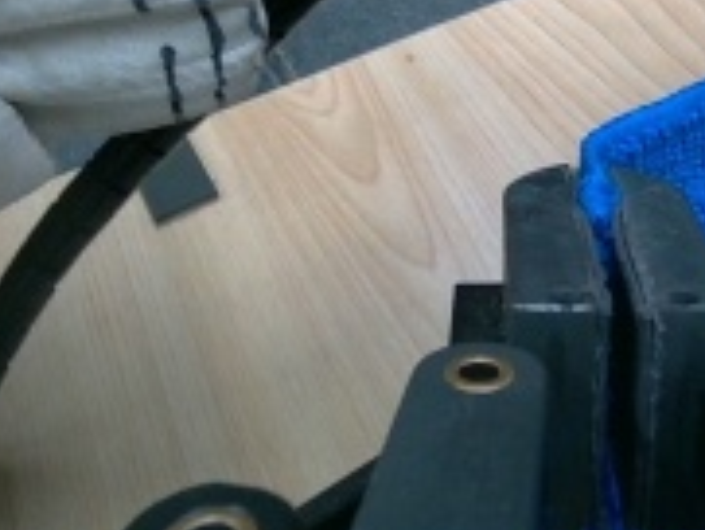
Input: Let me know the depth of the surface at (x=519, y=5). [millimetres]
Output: 305 millimetres
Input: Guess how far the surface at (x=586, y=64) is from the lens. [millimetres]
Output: 279 millimetres
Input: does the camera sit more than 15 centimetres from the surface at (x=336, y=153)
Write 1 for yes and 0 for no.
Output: 1
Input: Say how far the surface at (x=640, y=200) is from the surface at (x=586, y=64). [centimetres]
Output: 20.3 centimetres
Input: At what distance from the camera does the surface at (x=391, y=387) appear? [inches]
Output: 8.7 inches
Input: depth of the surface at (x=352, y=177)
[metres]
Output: 0.269 metres
